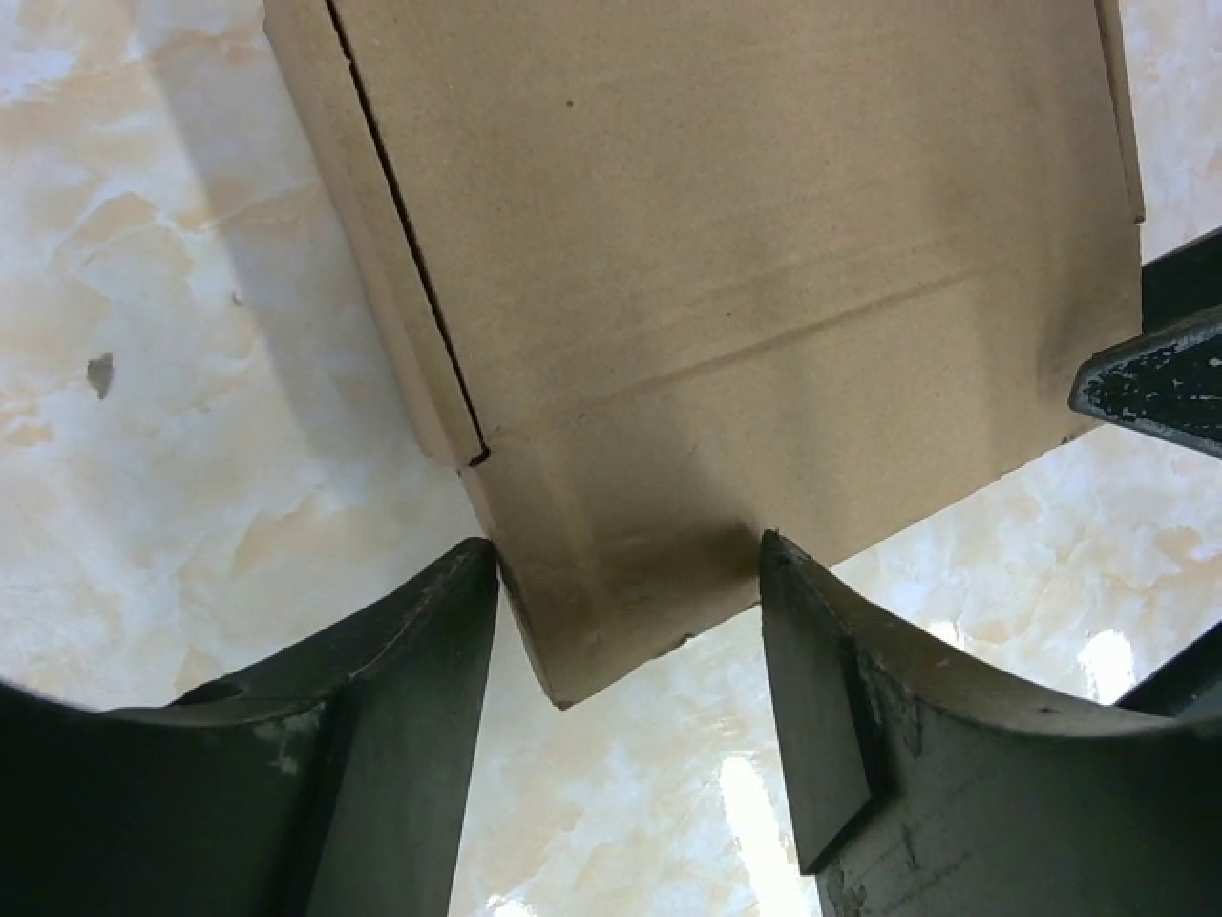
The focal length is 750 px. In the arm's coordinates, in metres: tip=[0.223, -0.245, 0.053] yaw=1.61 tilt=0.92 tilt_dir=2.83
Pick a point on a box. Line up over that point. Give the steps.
Box: pixel (722, 272)
Spot straight below the gripper: (625, 555)
Offset right in the image ≈ 0.014 m
Offset up in the image ≈ 0.054 m
Image right, in the arm's axes = (cos(yaw), sin(yaw)) = (cos(1.61), sin(1.61)) = (-0.039, 0.999)
Image up, in the arm's axes = (-sin(yaw), cos(yaw)) = (-0.999, -0.039)
Move = offset right × image right + offset up × image up = 0.014 × (-0.039, 0.999) + 0.054 × (-0.999, -0.039) = (-0.054, 0.012) m
Goal = tip + move = (0.223, -0.245) + (-0.054, 0.012) = (0.169, -0.233) m
Length of the move = √((-0.054)² + 0.012²) = 0.055 m
Lined up before moving (within 0.02 m)? 0.055 ≥ 0.02, so no
